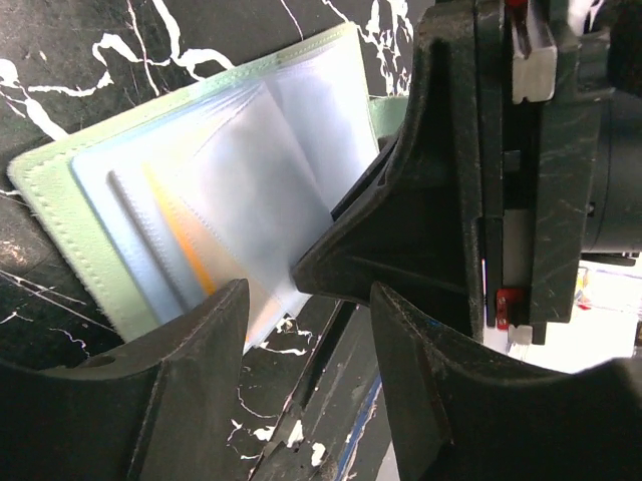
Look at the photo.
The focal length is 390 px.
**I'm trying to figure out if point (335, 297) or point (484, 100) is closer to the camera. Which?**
point (484, 100)

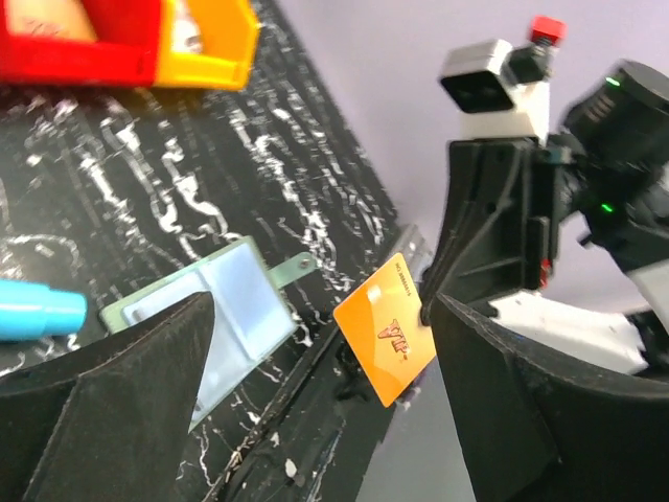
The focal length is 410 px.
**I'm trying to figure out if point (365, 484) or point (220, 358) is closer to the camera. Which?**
point (220, 358)

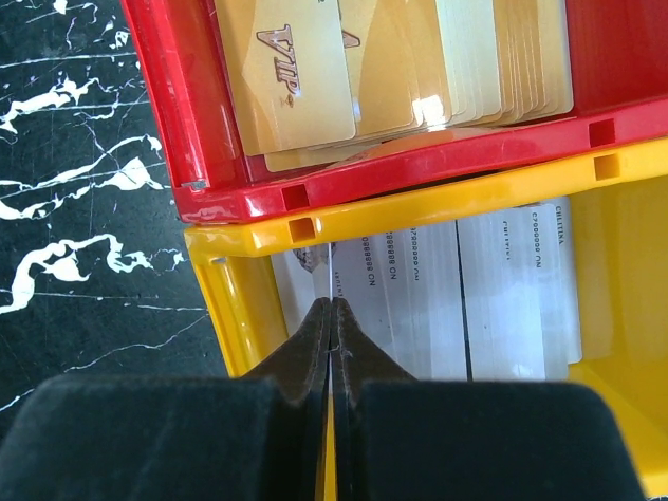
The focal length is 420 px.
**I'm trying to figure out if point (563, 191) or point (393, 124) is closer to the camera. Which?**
point (563, 191)

